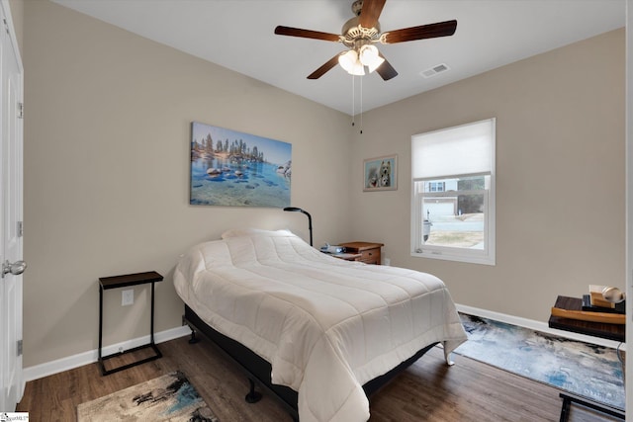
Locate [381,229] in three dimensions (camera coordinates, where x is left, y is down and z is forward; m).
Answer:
(-0.96, 0.28, 4.14)

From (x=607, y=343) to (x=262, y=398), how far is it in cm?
302

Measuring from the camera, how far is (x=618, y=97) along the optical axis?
2.42 metres

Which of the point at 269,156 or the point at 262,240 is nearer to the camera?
the point at 262,240

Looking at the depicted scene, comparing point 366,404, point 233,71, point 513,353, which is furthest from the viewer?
point 233,71

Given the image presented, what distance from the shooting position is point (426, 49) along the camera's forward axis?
8.92ft

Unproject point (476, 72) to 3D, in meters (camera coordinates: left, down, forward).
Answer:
(-1.81, -1.57, 3.17)

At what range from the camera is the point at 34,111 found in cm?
205

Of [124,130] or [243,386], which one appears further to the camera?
[124,130]

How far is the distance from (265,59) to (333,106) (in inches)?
59.4

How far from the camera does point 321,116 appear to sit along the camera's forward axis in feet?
13.5

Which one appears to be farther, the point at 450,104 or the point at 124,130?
the point at 450,104

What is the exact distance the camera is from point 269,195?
11.2 feet

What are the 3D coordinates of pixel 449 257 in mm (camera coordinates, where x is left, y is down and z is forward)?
(-1661, 581, 3492)

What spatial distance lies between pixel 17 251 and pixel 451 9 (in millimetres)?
3415

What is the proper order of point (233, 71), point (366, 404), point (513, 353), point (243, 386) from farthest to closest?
1. point (233, 71)
2. point (513, 353)
3. point (243, 386)
4. point (366, 404)

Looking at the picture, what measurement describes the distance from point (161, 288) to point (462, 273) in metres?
3.31

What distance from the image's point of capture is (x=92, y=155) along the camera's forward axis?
2289 millimetres

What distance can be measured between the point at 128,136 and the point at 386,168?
3140mm

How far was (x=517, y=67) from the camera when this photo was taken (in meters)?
2.95

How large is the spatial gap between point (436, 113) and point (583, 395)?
3.02 metres

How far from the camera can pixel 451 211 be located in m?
3.50

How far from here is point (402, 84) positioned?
345 cm
